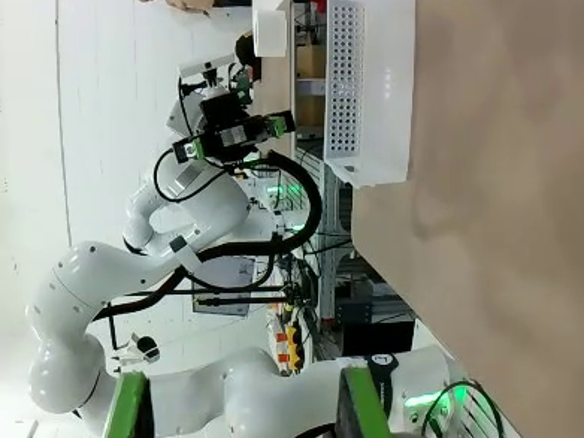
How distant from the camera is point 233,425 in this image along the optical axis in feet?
2.596

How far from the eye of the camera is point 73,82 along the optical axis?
374.5cm

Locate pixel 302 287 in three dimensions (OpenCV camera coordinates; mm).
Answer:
(46, 282, 2217)

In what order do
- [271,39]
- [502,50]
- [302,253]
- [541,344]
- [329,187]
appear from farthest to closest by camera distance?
[302,253]
[329,187]
[271,39]
[502,50]
[541,344]

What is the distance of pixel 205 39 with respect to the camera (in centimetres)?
399.3

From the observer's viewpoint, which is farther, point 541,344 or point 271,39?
point 271,39

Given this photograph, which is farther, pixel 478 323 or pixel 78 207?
pixel 78 207

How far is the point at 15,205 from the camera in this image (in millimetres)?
3821

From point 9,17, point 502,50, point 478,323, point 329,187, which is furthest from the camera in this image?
point 9,17

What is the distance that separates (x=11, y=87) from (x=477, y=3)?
3.911m

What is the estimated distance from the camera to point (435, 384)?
882 mm

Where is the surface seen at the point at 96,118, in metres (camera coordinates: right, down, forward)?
(-1.468, -0.778, 3.869)

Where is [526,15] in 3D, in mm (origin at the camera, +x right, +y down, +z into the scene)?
(221, -189, 448)

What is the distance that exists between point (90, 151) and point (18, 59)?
92.0cm

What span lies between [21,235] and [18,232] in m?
0.034

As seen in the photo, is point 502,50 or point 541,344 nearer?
point 541,344

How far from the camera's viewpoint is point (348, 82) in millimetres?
897

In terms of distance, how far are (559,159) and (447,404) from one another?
0.575m

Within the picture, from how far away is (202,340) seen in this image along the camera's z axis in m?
3.728

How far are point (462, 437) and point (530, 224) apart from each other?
518mm

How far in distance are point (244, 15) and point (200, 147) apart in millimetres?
3727

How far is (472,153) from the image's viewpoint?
0.574m

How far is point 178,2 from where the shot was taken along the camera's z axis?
380.8cm
